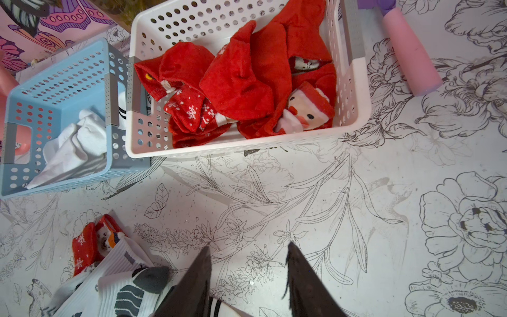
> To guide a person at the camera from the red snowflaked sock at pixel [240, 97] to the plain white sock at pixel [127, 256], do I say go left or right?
left
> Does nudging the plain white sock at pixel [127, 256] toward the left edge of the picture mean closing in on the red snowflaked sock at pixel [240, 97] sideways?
no
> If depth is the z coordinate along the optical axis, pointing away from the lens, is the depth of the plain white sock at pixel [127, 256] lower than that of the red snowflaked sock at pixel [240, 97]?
no
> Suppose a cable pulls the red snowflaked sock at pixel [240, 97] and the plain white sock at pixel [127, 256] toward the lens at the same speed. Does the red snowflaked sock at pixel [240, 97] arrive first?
yes
